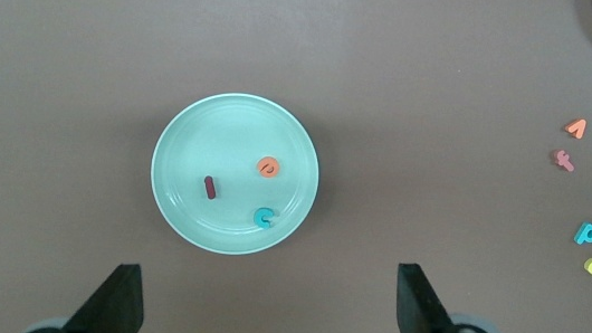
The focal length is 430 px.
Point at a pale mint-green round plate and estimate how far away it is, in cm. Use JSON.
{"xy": [219, 138], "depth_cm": 52.8}
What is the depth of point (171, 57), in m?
0.52
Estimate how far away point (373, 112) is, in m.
0.54
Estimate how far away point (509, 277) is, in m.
0.59
